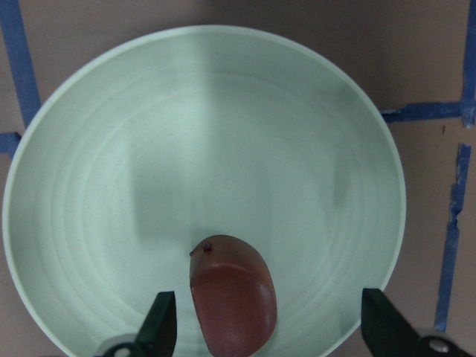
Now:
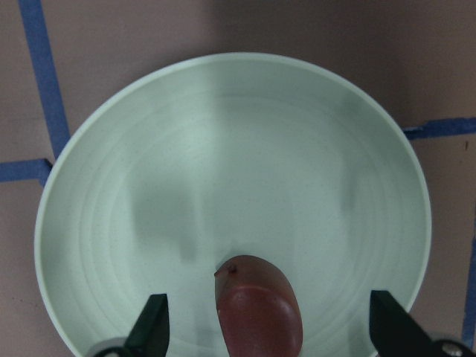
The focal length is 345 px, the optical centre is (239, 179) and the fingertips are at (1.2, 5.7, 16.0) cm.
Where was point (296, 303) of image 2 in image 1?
[271, 283]
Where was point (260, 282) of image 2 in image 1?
[236, 262]
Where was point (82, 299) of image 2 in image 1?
[53, 277]
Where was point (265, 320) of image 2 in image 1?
[239, 299]
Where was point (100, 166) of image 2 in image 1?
[72, 140]
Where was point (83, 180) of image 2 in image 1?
[54, 154]
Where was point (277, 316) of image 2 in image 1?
[252, 295]
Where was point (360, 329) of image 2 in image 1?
[335, 310]
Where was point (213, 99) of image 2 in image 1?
[192, 74]
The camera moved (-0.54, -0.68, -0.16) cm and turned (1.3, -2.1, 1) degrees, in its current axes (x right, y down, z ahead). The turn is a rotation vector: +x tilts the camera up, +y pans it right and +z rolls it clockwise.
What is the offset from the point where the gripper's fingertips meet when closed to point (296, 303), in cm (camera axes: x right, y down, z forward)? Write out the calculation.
In image 1: (271, 283)
Lens distortion: small
Corrected for the turn = (271, 283) rotated by (-1.3, 2.1, -1) degrees = (286, 291)
Parallax in y = 291 − 303 = -12 px
Pixels from centre = 291 − 179 = 112 px
Depth = (focal length × move down − pixels from centre × move ahead) ÷ parallax = (345 × (-0.68) − 112 × (-0.16)) ÷ (-12) = (-234.6 − (-17.92)) ÷ (-12) = -216.68 ÷ (-12) = 18.1 cm
Right of the camera = (x − centre x) × depth ÷ focal length = (296 − 239) × 18.1 ÷ 345 = 3.0 cm
Down from the camera = (y − centre y) × depth ÷ focal length = (303 − 179) × 18.1 ÷ 345 = 6.5 cm
Offset = (right, down, depth) − fingertips = (3.0, 6.5, 18.1) − (1.2, 5.7, 16.0) = (1.8, 0.8, 2.1) cm
If I closed now, would that point be between the fingertips? no
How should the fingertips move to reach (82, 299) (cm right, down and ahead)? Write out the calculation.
In image 1: (53, 277)
Lens distortion: small
Corrected for the turn = (53, 277) rotated by (-1.3, 2.1, -1) degrees = (70, 287)
Parallax in x = 70 − 82 = -12 px
Pixels from centre = 70 − 239 = -169 px
Depth = (focal length × move right − pixels from centre × move ahead) ÷ parallax = (345 × (-0.54) − (-169) × (-0.16)) ÷ (-12) = (-186.3 − 27.04) ÷ (-12) = -213.34 ÷ (-12) = 17.8 cm
Right of the camera = (x − centre x) × depth ÷ focal length = (82 − 239) × 17.8 ÷ 345 = -8.1 cm
Down from the camera = (y − centre y) × depth ÷ focal length = (299 − 179) × 17.8 ÷ 345 = 6.2 cm
Offset = (right, down, depth) − fingertips = (-8.1, 6.2, 17.8) − (1.2, 5.7, 16.0) = (-9.3, 0.5, 1.8) cm
If I closed now, would that point be between the fingertips? no
